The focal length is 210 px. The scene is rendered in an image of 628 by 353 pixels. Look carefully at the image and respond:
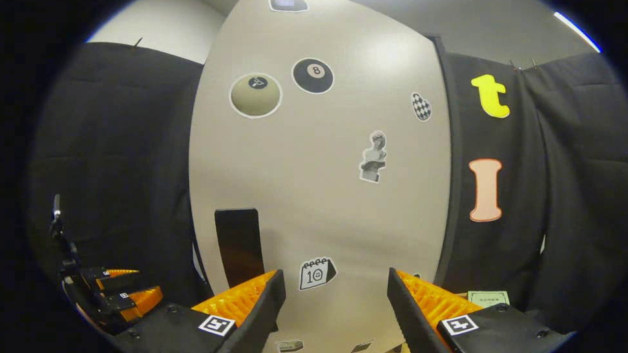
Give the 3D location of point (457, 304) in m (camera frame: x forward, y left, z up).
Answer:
(0.070, -0.077, -0.080)

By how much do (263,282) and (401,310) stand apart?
97 mm

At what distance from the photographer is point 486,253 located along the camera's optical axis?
0.513m

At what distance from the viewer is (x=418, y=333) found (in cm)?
6.1

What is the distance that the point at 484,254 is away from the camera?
0.514 meters

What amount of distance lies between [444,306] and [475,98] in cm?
80.5

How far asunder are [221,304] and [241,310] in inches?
0.51

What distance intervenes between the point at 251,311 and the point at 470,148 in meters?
0.732

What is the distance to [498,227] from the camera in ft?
1.683

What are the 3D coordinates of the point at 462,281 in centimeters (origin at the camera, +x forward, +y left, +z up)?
(51.5, -53.5, -43.4)

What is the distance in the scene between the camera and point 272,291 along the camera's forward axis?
0.119 metres

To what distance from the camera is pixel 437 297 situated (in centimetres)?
8.3

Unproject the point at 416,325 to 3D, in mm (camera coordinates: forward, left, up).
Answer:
(67, -49, -84)

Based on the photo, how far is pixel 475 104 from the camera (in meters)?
0.531

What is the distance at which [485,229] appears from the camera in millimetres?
520

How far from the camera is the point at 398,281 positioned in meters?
0.114
